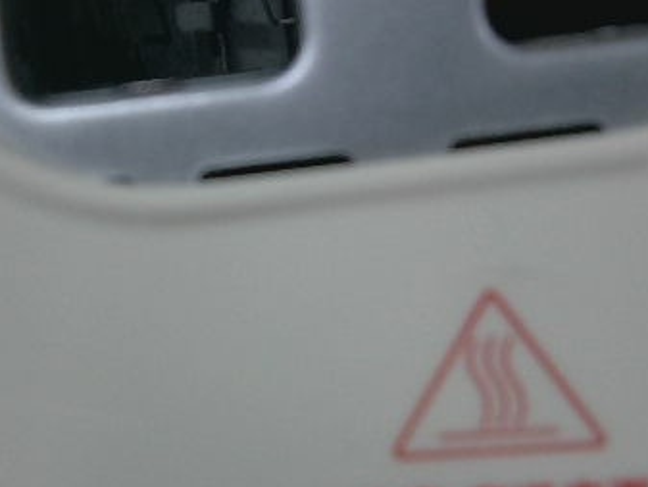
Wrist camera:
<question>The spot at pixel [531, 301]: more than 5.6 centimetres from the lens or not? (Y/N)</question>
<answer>Y</answer>
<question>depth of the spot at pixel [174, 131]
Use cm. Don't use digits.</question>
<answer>eight centimetres</answer>
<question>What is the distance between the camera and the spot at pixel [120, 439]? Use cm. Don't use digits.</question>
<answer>eight centimetres</answer>
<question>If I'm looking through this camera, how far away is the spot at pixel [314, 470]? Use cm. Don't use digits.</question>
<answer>eight centimetres</answer>
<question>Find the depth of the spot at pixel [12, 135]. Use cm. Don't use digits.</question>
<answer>eight centimetres</answer>
